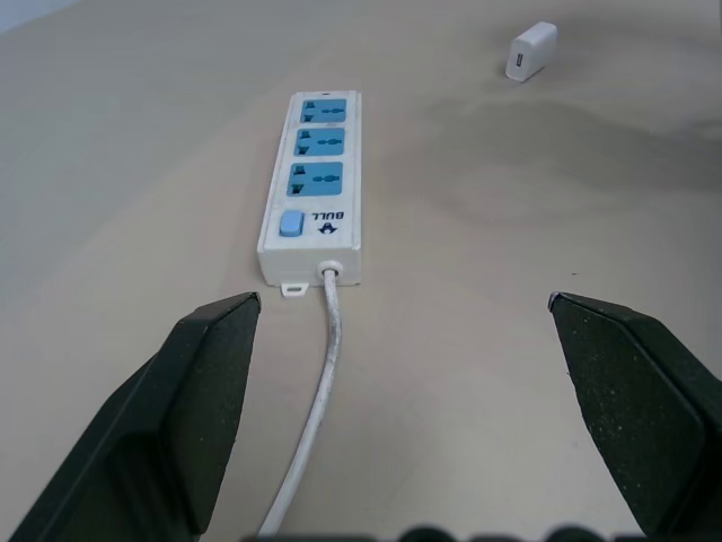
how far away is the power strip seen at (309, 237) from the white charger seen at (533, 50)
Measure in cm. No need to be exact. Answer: Somewhere around 29 centimeters.
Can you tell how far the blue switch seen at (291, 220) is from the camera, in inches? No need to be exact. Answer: Maybe 9 inches.
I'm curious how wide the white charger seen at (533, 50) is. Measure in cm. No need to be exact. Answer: Best guess: 6 centimeters.
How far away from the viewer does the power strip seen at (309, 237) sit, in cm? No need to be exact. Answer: The power strip seen at (309, 237) sits about 24 centimeters away.
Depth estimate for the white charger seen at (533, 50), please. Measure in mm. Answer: Looks like 380 millimeters.
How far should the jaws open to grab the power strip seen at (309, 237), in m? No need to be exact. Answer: It's about 0.05 meters across.
